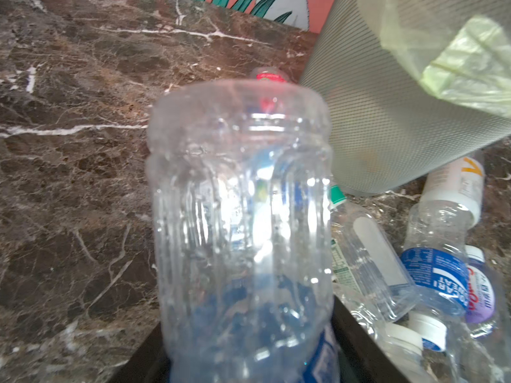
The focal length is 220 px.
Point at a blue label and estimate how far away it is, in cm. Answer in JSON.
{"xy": [437, 271], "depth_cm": 23.7}
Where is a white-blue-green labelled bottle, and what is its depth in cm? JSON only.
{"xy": [368, 268], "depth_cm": 21.6}
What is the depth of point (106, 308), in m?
0.19
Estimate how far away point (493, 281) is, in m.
0.26
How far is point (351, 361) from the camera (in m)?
0.07
